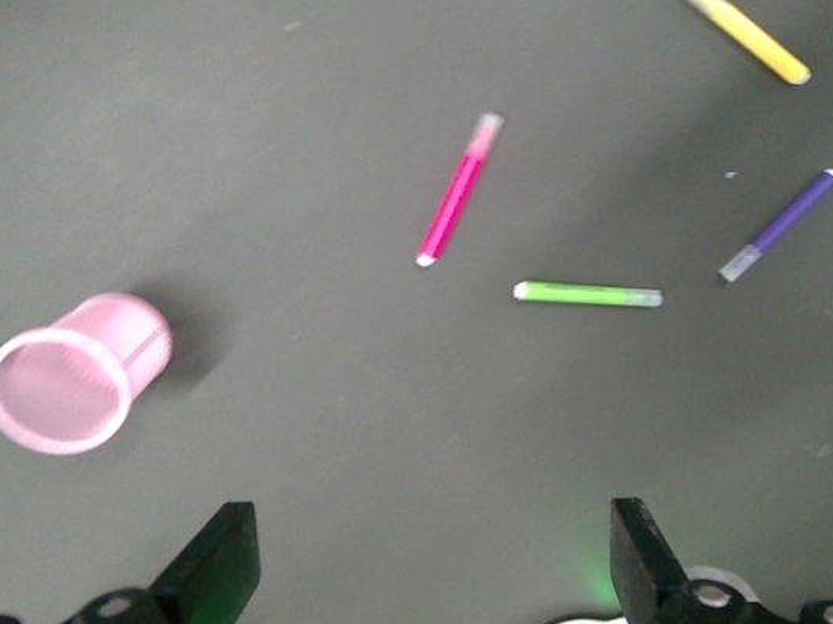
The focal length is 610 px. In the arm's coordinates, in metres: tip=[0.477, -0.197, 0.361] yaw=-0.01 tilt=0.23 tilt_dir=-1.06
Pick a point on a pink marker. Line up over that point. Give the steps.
Pink marker: at (489, 125)
Spot straight below the gripper: (411, 263)
Error right in the picture ≈ 0.067 m
Error up in the picture ≈ 0.113 m
Picture right, in the arm's axes = (cos(yaw), sin(yaw)) = (cos(-0.01), sin(-0.01)) = (1.000, -0.010)
Picture up, in the arm's axes = (-sin(yaw), cos(yaw)) = (0.010, 1.000)
Move = error right × picture right + error up × picture up = 0.067 × (1.000, -0.010) + 0.113 × (0.010, 1.000) = (0.068, 0.112) m
New position = tip + move = (0.477, -0.197) + (0.068, 0.112) = (0.545, -0.085) m
Length of the move = √(0.068² + 0.112²) = 0.131 m
Already lined up (within 0.02 m)? 0.131 ≥ 0.02, so no
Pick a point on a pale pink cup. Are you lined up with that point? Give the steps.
Pale pink cup: at (61, 386)
Spot straight below the gripper: (411, 263)
Error right in the picture ≈ -0.279 m
Error up in the picture ≈ -0.078 m
Picture right, in the arm's axes = (cos(yaw), sin(yaw)) = (cos(-0.01), sin(-0.01)) = (1.000, -0.010)
Picture up, in the arm's axes = (-sin(yaw), cos(yaw)) = (0.010, 1.000)
Move = error right × picture right + error up × picture up = -0.279 × (1.000, -0.010) + (-0.078) × (0.010, 1.000) = (-0.280, -0.075) m
New position = tip + move = (0.477, -0.197) + (-0.280, -0.075) = (0.197, -0.272) m
Length of the move = √((-0.280)² + (-0.075)²) = 0.290 m
Lined up (within 0.02 m)? 0.290 ≥ 0.02, so no
